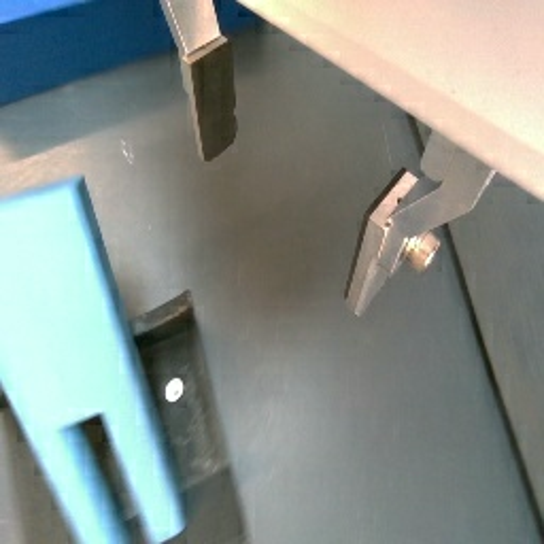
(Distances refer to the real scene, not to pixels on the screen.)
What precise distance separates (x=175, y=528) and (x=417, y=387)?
18.2 cm

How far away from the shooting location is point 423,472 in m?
0.24

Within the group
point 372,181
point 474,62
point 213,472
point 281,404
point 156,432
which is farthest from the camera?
point 372,181

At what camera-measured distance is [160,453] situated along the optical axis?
168 mm

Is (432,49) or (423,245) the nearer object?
(432,49)

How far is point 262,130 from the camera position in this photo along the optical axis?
0.26 metres

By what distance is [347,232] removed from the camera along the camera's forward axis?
0.26 m

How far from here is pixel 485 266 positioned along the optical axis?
25.5 cm

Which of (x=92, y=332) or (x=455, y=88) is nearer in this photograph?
(x=455, y=88)

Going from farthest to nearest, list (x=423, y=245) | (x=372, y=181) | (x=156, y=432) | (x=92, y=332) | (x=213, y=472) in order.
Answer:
1. (x=372, y=181)
2. (x=213, y=472)
3. (x=156, y=432)
4. (x=92, y=332)
5. (x=423, y=245)

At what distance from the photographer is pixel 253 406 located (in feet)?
0.74

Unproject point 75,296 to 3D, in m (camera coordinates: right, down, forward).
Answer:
(-0.076, 0.007, 0.131)

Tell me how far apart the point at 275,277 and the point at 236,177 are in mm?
64

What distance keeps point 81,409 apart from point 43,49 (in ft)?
0.59

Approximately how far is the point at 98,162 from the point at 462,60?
23.4cm

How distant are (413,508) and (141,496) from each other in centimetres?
18.5

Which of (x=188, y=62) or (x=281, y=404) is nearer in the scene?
(x=188, y=62)

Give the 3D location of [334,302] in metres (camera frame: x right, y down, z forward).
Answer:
(0.051, 0.017, 0.248)

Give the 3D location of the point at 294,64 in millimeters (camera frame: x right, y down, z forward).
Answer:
(24, -131, 277)

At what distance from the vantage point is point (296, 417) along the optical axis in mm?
230

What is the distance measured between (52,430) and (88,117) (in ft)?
0.56

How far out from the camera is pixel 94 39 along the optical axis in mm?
224

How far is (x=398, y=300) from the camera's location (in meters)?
0.26
